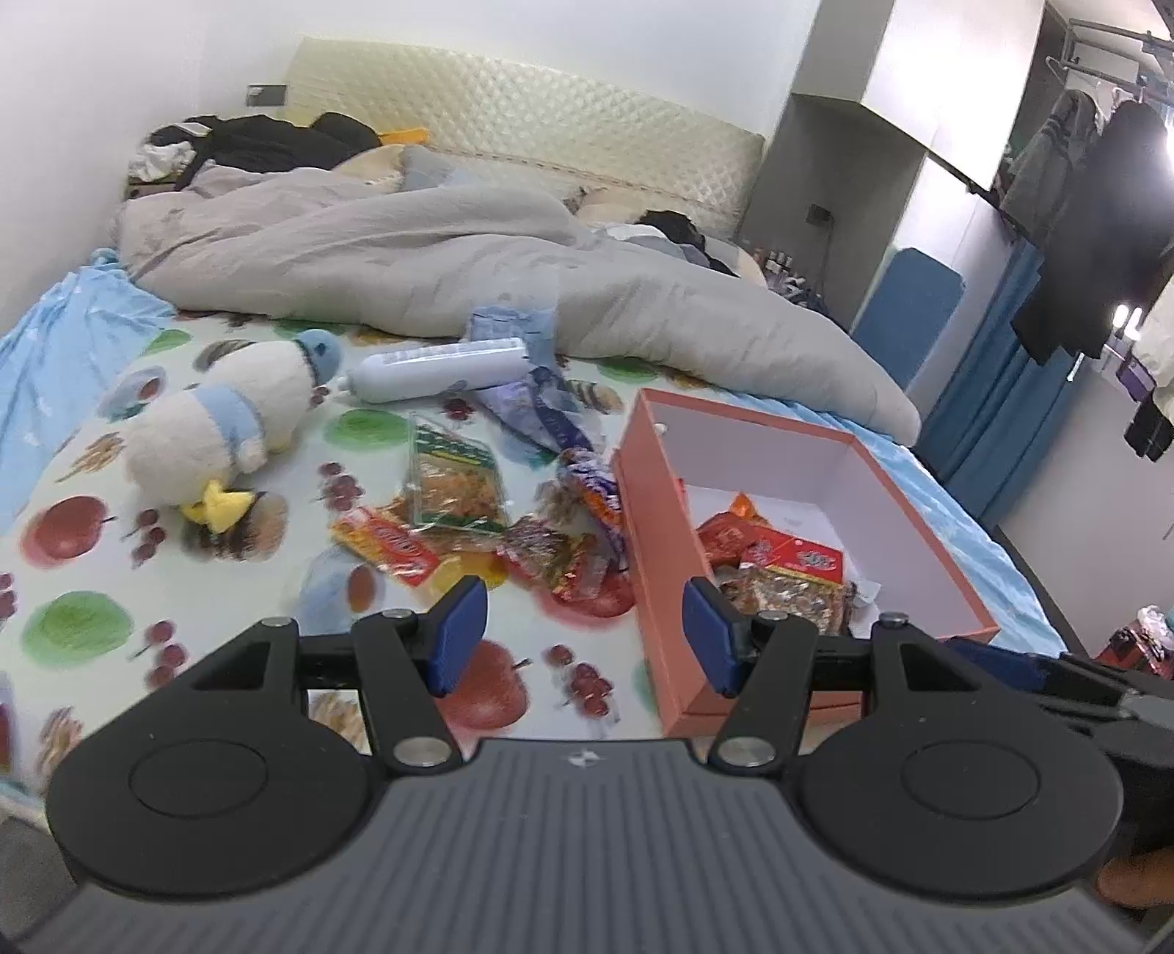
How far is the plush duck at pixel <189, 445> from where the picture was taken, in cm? 35.6
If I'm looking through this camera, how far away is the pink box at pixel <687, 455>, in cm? 64.3
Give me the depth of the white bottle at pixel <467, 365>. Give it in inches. 25.3
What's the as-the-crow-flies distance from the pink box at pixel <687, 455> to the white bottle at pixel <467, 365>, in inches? 11.1
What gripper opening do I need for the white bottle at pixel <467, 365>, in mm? 59
